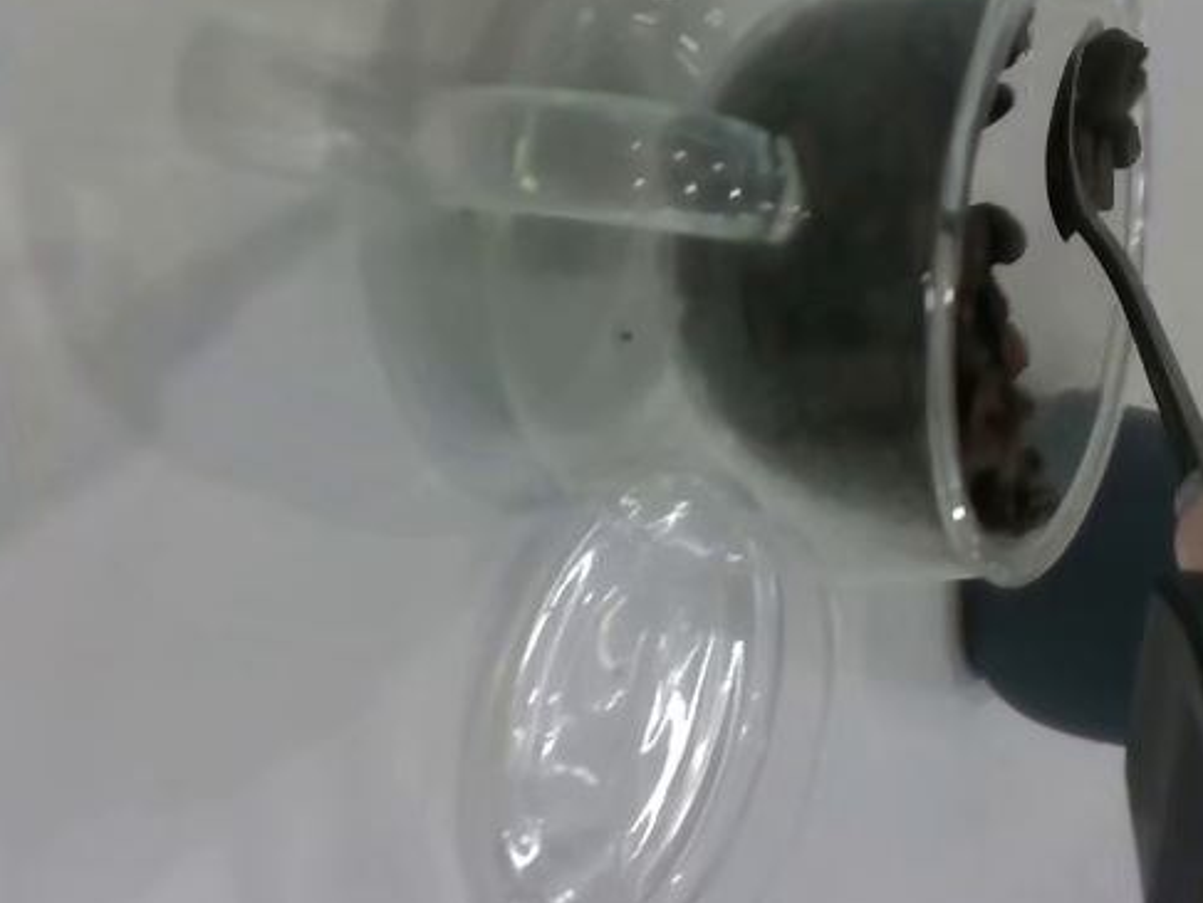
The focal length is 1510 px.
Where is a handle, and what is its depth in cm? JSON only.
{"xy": [271, 107], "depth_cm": 18.9}
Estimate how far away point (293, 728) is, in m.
0.206
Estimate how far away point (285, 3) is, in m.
0.189
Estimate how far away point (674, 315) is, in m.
0.210
